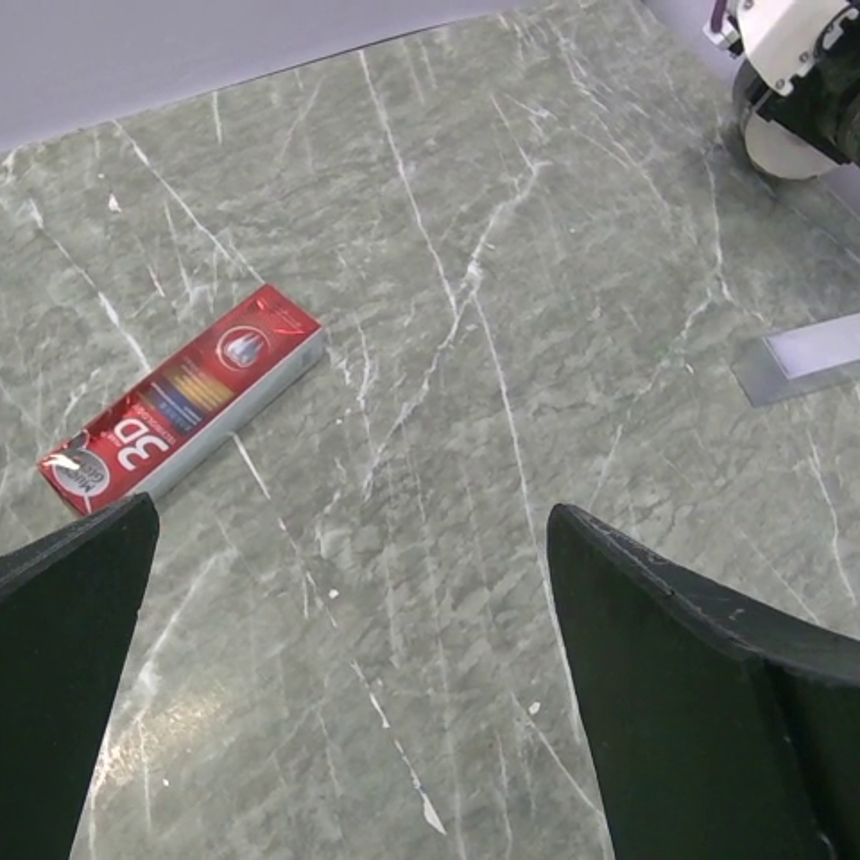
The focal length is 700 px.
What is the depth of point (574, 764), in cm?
41.8
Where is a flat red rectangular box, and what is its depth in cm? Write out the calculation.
Location: (187, 398)
Opposite edges: (67, 505), (307, 315)
Span in pixels = sqrt((307 - 67)^2 + (505 - 315)^2) = 306 px
Physical span: about 19.6 cm
Distance from the camera = focal length * physical span / span in pixels = 700 * 19.6 / 306 = 44.8 cm
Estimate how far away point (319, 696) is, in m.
0.420
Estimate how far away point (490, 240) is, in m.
0.584
